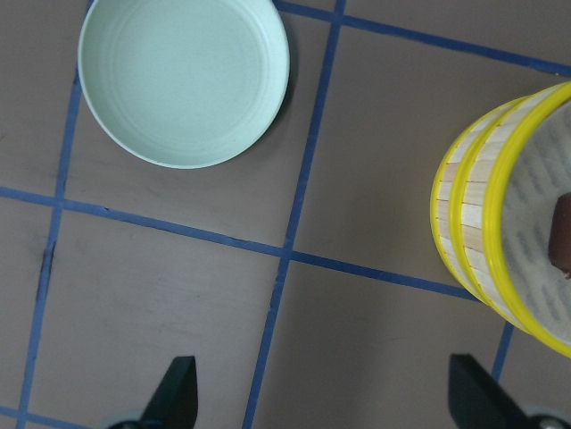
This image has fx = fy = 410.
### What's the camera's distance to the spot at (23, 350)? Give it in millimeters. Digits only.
443

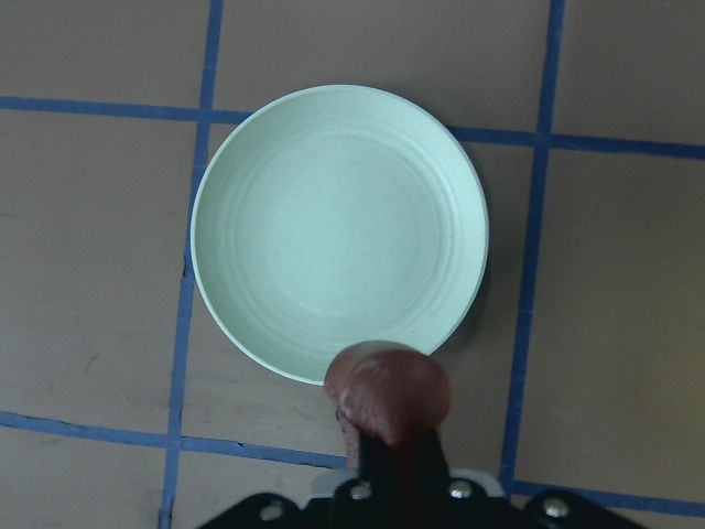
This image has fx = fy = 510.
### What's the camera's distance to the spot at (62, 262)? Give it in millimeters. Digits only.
386

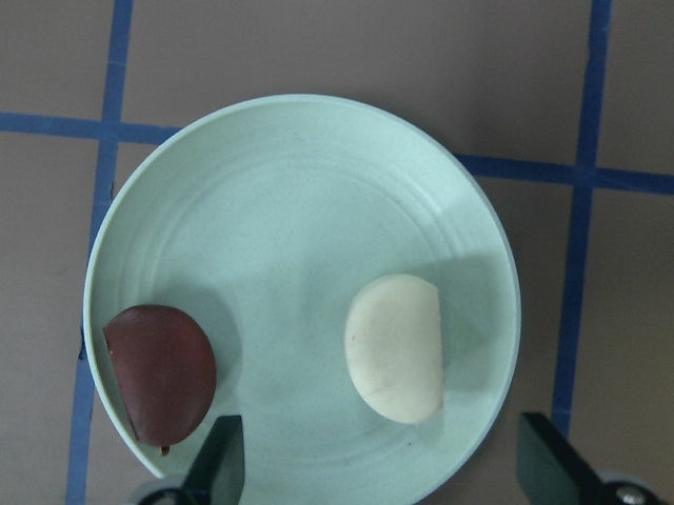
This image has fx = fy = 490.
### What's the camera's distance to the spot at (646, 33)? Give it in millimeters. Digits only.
239

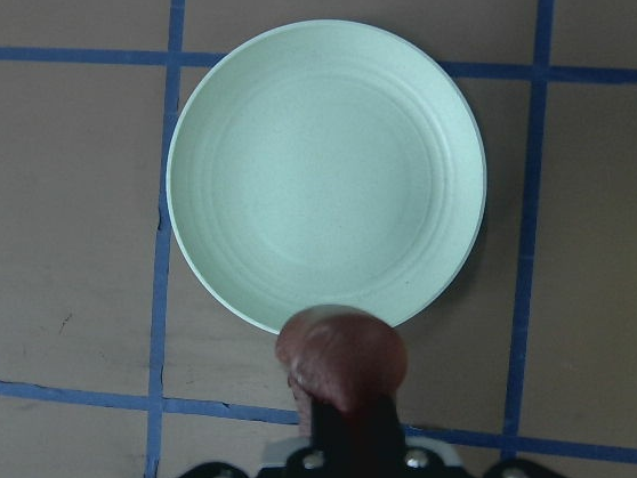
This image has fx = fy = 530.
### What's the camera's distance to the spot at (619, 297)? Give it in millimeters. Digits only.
340

